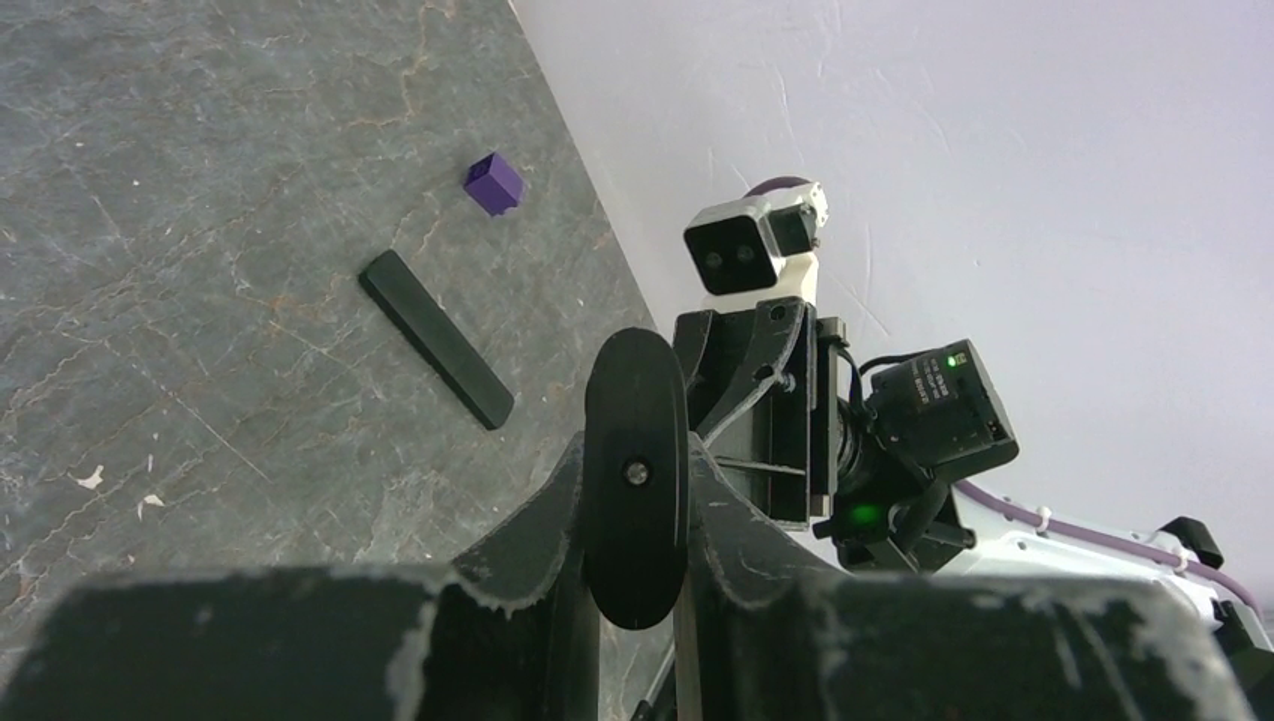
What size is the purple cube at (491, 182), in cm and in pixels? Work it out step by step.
Physical size ≈ 5.1 cm
Opposite edges: (473, 164), (516, 206)
Size in the image = sqrt((516 - 473)^2 + (206 - 164)^2) = 60 px
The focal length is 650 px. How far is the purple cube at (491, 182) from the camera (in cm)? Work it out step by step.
Distance from the camera = focal length * physical size / size in the image = 650 * 5.1 / 60 = 55.2 cm
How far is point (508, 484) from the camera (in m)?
0.50
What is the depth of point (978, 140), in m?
0.68
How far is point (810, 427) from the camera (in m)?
0.28
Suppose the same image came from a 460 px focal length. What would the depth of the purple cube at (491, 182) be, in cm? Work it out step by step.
Distance from the camera = focal length * physical size / size in the image = 460 * 5.1 / 60 = 39.1 cm
